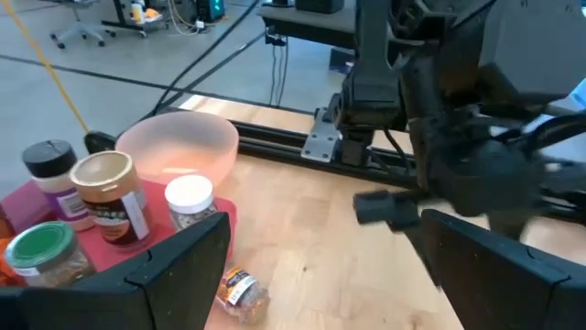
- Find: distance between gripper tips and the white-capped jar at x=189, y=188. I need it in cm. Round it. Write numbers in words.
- Twenty-two centimetres.
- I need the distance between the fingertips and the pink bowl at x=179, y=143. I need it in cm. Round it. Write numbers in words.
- Forty-four centimetres.
